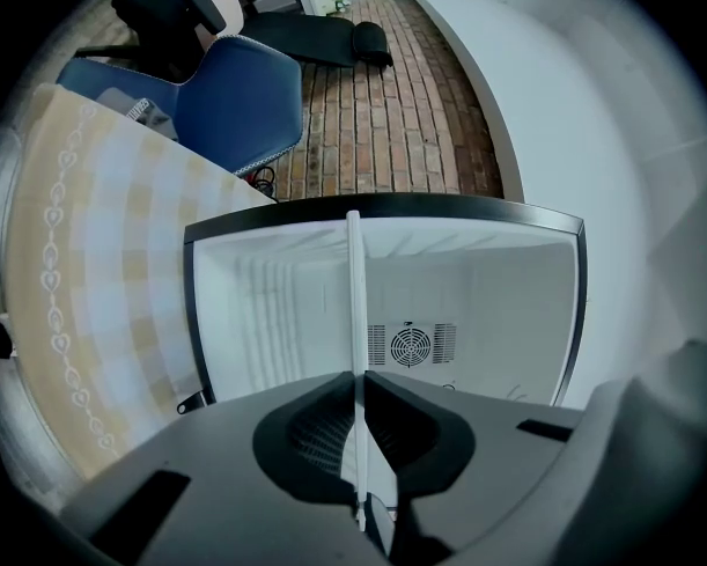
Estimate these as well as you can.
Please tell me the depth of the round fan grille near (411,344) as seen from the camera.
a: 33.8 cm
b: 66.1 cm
a: 33.8 cm
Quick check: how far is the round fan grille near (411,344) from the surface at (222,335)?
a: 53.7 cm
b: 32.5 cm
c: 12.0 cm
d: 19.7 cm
b: 32.5 cm
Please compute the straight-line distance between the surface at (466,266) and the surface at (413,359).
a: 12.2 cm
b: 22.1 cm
b: 22.1 cm
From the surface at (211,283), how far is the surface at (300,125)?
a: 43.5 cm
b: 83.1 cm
a: 43.5 cm
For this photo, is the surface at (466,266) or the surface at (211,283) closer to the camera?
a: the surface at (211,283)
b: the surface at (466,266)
a: the surface at (211,283)
